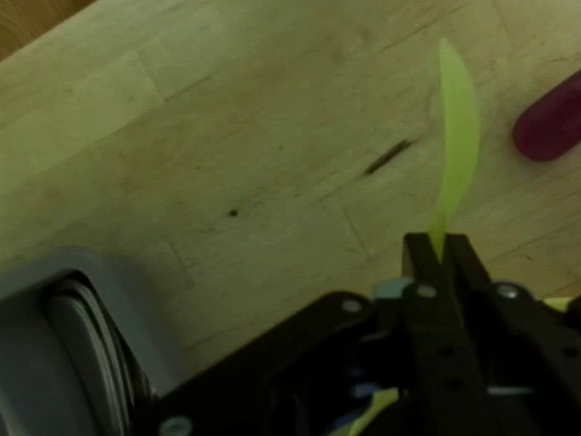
Estimate how far from the lens point (96,394) is. Round it. Answer: Around 23 centimeters.
Please compare point (462,434) and point (84,311) and say which is nearer to the camera. Answer: Point (462,434).
Point (296,201) nearer to the lens than point (534,338)? (yes/no) Answer: No.
